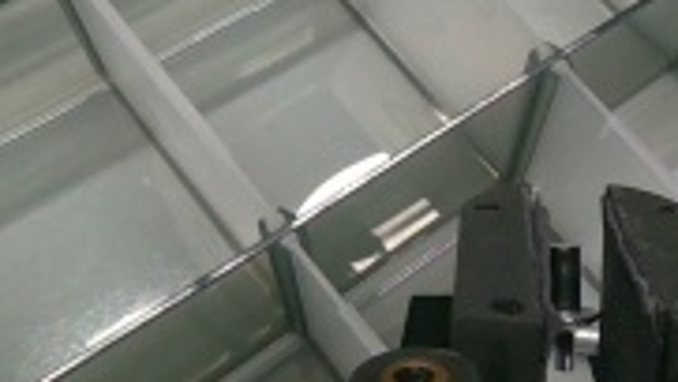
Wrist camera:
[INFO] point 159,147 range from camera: 0.16 meters
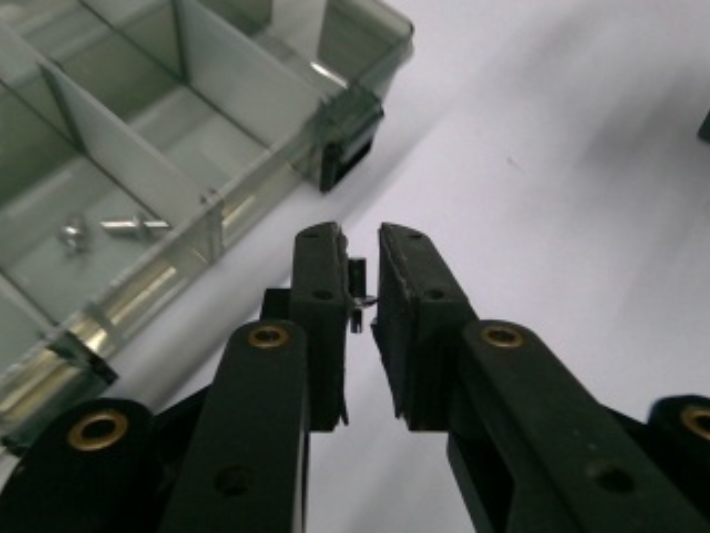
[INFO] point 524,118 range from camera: 0.22 meters
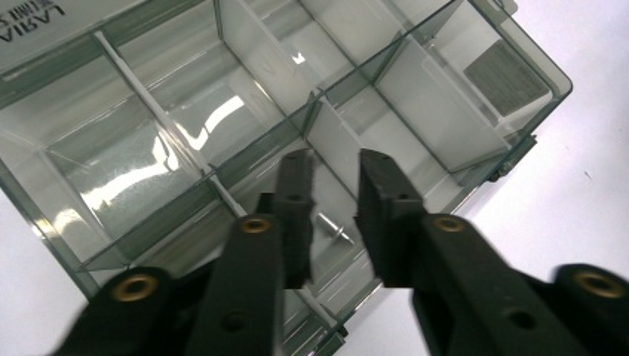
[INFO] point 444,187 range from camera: 0.16 meters
